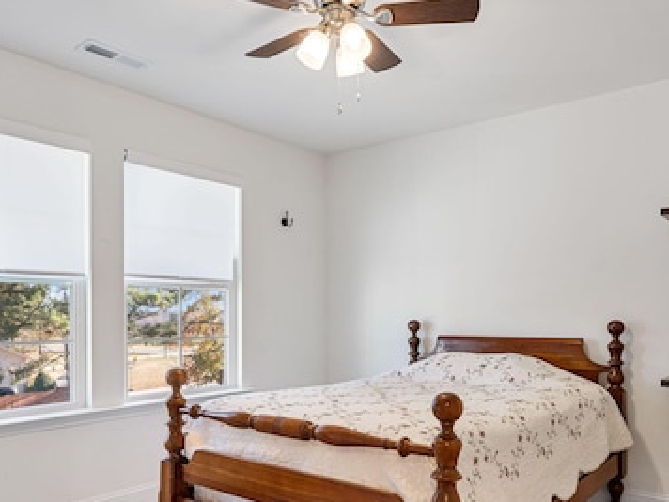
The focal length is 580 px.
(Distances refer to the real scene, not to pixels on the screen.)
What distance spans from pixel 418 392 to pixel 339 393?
447 mm

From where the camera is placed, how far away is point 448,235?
4249 millimetres

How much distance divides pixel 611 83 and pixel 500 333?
167 cm

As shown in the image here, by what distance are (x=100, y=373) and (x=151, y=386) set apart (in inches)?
16.2

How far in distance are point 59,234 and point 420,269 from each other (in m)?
2.44

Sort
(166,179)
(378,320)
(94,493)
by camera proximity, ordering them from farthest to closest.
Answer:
(378,320) > (166,179) > (94,493)

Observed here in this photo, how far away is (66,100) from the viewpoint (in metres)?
3.37

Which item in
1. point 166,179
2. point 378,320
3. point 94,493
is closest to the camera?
point 94,493

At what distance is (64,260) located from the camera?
3297 millimetres

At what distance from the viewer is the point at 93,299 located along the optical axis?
133 inches

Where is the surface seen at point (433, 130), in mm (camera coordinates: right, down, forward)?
(728, -869, 4367)

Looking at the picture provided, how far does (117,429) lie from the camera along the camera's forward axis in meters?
3.43

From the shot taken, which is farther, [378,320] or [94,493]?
[378,320]

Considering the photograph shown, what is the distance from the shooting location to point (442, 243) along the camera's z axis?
428cm

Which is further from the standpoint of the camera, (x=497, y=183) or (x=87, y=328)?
(x=497, y=183)

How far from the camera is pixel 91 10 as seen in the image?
2745 millimetres

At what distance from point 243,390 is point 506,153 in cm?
249

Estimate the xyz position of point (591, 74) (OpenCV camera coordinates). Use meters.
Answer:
(1.45, -0.98, 3.36)

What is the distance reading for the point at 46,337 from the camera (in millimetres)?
3232

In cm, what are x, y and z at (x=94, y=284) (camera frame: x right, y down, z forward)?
(-138, 20, 339)

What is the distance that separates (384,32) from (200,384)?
2533mm

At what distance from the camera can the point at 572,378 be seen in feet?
10.9

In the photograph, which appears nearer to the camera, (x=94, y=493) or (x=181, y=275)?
(x=94, y=493)
